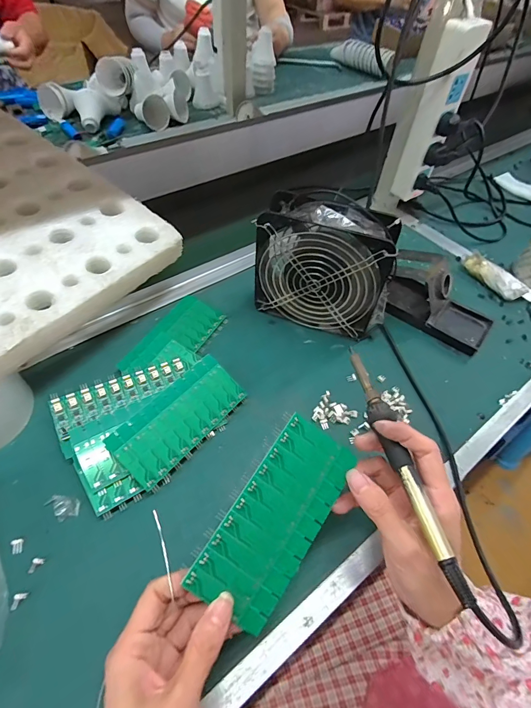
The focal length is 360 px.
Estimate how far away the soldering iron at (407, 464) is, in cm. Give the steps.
Edges: (351, 352), (473, 605)
True size across the view ≈ 22.0 cm
Size in pixels = √((473 − 351)² + (605 − 352)²) = 281 px
Distance = focal length × true size ÷ size in pixels = 360 × 22.0 ÷ 281 = 28.2 cm
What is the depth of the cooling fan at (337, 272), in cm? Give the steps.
Edges: (329, 189), (329, 333)
True size across the view ≈ 17.1 cm
Size in pixels = 333 − 189 = 144 px
Distance = focal length × true size ÷ size in pixels = 360 × 17.1 ÷ 144 = 42.8 cm
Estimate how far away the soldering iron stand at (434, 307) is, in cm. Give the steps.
Edges: (394, 272), (492, 324)
True size across the view ≈ 14.7 cm
Size in pixels = √((492 − 394)² + (324 − 272)²) = 111 px
Distance = focal length × true size ÷ size in pixels = 360 × 14.7 ÷ 111 = 47.7 cm
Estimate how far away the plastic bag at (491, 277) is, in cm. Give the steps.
Edges: (468, 255), (524, 297)
True size across the view ≈ 10.5 cm
Size in pixels = √((524 − 468)² + (297 − 255)²) = 70 px
Distance = focal length × true size ÷ size in pixels = 360 × 10.5 ÷ 70 = 54.0 cm
